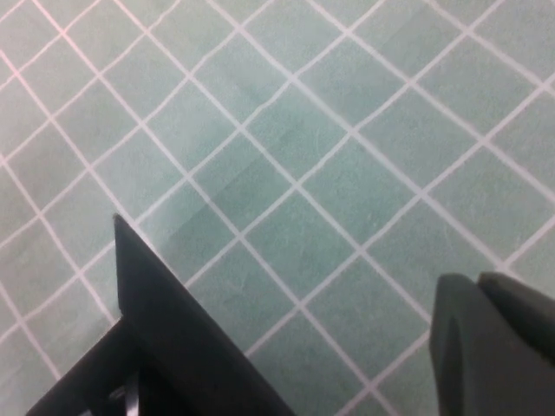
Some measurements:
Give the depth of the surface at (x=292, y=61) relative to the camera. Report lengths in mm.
290 mm
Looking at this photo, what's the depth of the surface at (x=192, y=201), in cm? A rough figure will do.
28 cm
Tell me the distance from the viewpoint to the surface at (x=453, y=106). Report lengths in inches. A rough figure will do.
10 in
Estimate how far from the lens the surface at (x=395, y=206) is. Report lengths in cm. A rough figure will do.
25 cm
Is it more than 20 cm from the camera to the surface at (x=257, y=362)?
yes
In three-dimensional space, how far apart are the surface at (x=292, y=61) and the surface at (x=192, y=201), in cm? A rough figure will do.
9 cm
